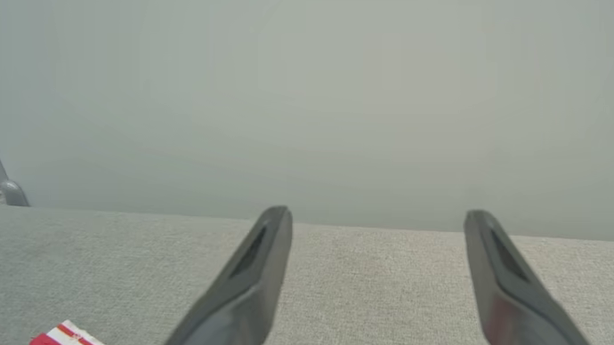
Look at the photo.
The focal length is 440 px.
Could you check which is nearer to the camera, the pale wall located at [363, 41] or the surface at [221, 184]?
the pale wall located at [363, 41]

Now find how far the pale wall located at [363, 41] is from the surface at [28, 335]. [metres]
0.411 metres

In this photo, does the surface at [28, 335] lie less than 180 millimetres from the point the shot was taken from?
no

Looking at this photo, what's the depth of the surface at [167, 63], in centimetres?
59.7 centimetres

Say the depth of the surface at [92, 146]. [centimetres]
70.8 centimetres

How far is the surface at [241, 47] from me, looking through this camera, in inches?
21.8 inches

